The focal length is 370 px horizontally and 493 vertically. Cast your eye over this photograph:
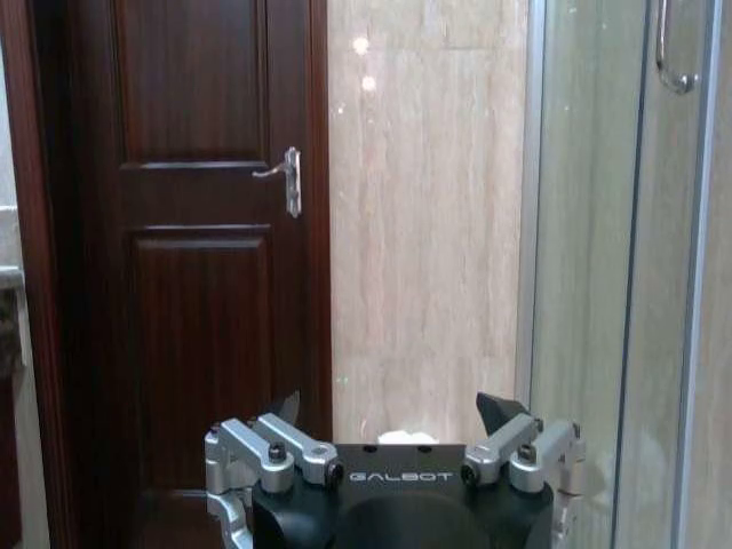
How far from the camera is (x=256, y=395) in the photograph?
114.7 centimetres

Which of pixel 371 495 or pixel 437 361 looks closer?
pixel 371 495

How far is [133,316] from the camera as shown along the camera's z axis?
1.125 m

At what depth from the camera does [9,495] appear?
105.3cm

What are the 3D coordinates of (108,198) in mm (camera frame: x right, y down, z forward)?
(-782, -190, 1091)

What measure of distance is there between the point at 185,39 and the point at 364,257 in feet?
2.262

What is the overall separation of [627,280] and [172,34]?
1.194 meters

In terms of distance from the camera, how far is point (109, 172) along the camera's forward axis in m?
1.084

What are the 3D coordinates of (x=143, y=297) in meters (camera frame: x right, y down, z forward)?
(-0.694, 0.031, 1.119)

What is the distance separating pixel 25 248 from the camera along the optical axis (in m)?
0.985

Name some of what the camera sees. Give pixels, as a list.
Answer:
- towel (406,437)

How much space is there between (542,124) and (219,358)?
103.4 centimetres

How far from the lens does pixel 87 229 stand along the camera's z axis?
3.603 ft

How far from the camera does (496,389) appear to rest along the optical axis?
1013mm

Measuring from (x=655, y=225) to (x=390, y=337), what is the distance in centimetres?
61.3

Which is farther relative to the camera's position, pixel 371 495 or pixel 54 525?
pixel 54 525

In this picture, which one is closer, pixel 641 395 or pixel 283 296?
pixel 641 395

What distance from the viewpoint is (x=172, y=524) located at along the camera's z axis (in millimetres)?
1196
